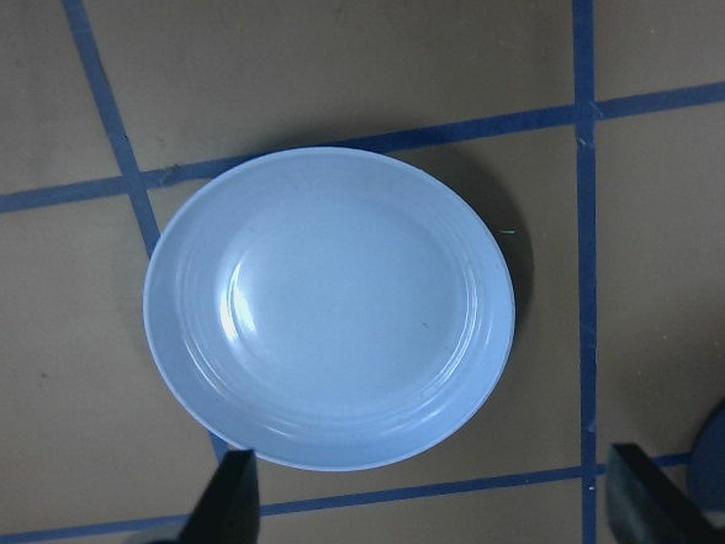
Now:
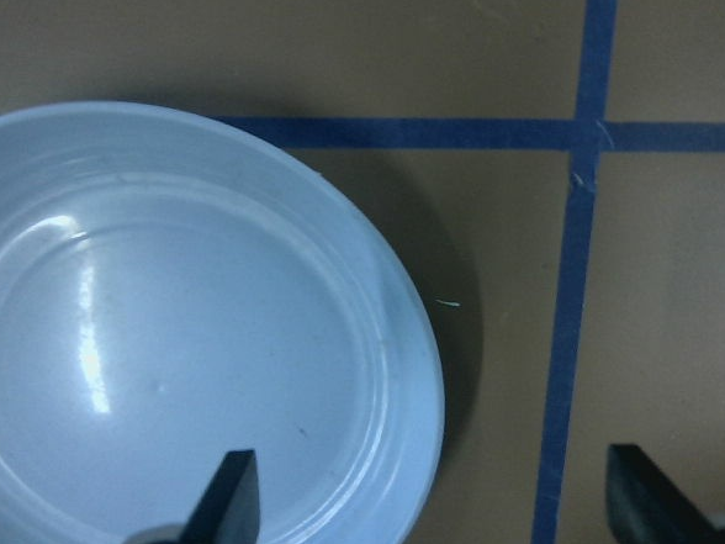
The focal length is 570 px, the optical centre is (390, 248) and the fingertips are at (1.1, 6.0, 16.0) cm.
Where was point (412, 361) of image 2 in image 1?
[490, 272]
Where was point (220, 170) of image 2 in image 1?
[358, 175]
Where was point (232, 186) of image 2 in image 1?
[365, 182]
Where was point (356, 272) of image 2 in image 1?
[447, 222]
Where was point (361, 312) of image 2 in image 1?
[453, 246]
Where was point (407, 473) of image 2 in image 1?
[495, 340]
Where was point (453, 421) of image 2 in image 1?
[520, 305]
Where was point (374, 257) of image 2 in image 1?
[458, 211]
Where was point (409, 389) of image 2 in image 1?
[490, 288]
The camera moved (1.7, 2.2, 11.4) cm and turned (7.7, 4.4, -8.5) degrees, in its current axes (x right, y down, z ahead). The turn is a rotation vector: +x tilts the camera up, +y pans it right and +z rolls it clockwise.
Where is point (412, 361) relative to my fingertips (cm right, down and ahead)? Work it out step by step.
Match in image 1: (490, 272)
Lens distortion: small
With the camera's turn undone = (490, 272) rotated by (-7.7, -4.4, 8.5) degrees = (436, 360)
Parallax in x = 436 - 412 = 24 px
Pixels from centre = 436 - 390 = 46 px
Depth = (focal length * move right - pixels from centre * move ahead) / parallax = (570 * 1.7 - 46 * 11.4) / 24 = (969 - 524.4) / 24 = 444.6 / 24 = 18.5 cm
Right of the camera = (x - centre x) * depth / focal length = (412 - 390) * 18.5 / 570 = 0.7 cm
Down from the camera = (y - centre y) * depth / focal length = (361 - 248) * 18.5 / 570 = 3.7 cm
From the fingertips = (right, down, depth) - fingertips = (0.7, 3.7, 18.5) - (1.1, 6.0, 16.0) = (-0.4, -2.3, 2.5) cm
Between the fingers? no
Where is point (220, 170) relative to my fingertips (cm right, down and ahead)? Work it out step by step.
Match in image 1: (358, 175)
Lens distortion: small
With the camera's turn undone = (358, 175) rotated by (-7.7, -4.4, 8.5) degrees = (320, 244)
Parallax in x = 320 - 220 = 100 px
Pixels from centre = 320 - 390 = -70 px
Depth = (focal length * move right - pixels from centre * move ahead) / parallax = (570 * 1.7 - (-70) * 11.4) / 100 = (969 - (-798)) / 100 = 1767 / 100 = 17.7 cm
Right of the camera = (x - centre x) * depth / focal length = (220 - 390) * 17.7 / 570 = -5.3 cm
Down from the camera = (y - centre y) * depth / focal length = (170 - 248) * 17.7 / 570 = -2.4 cm
From the fingertips = (right, down, depth) - fingertips = (-5.3, -2.4, 17.7) - (1.1, 6.0, 16.0) = (-6.4, -8.4, 1.7) cm
Between the fingers? no
